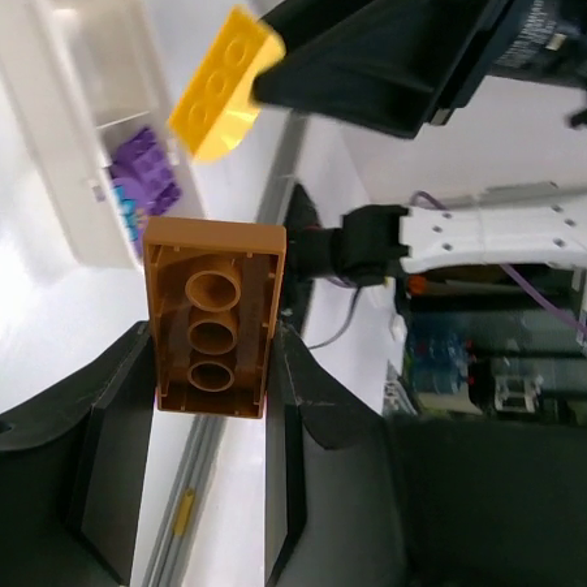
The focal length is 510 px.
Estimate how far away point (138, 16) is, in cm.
35.9
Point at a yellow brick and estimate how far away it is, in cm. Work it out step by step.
Position in the image: (214, 115)
Edges: (191, 154), (267, 25)
Size in pixels = sqrt((267 - 191)^2 + (154 - 25)^2) = 150 px
Actual size ≈ 6.1 cm
Depth = focal length * actual size / size in pixels = 510 * 6.1 / 150 = 20.7 cm
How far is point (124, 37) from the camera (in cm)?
37.0
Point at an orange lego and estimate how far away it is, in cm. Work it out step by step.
Position in the image: (214, 273)
Edges: (150, 312), (275, 323)
Size in pixels = sqrt((275 - 150)^2 + (323 - 312)^2) = 125 px
Actual size ≈ 3.1 cm
Depth = focal length * actual size / size in pixels = 510 * 3.1 / 125 = 12.6 cm
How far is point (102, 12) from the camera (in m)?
0.369
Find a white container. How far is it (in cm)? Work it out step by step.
Position in the image: (95, 72)
Edges: (20, 123), (161, 78)
Size in pixels = sqrt((161 - 20)^2 + (123 - 78)^2) = 148 px
Actual size ≈ 10.7 cm
Depth = focal length * actual size / size in pixels = 510 * 10.7 / 148 = 36.9 cm
